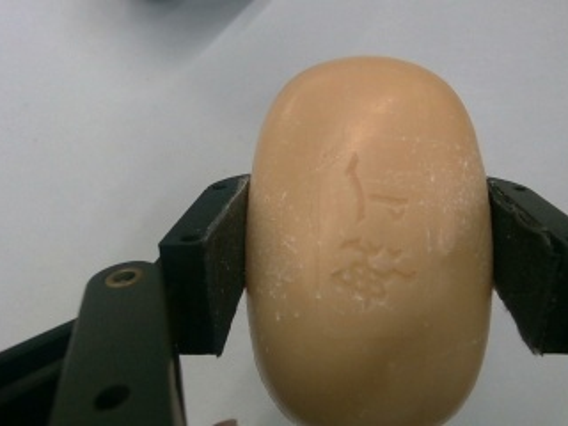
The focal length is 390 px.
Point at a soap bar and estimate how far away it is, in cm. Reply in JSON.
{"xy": [370, 240], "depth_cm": 7.7}
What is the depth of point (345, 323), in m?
0.07
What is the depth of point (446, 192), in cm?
8.3
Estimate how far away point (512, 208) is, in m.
0.09
